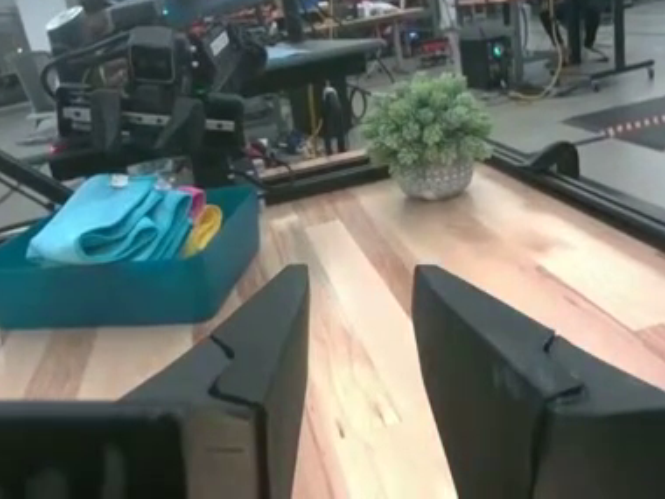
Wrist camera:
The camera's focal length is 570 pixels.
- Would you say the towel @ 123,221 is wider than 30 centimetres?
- No.
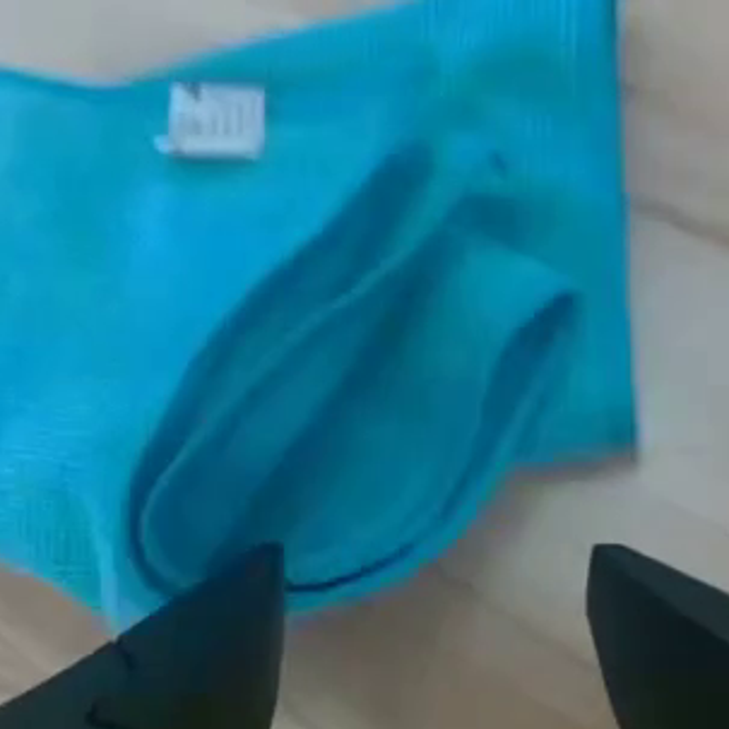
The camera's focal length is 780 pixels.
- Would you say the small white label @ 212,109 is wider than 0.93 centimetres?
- Yes.
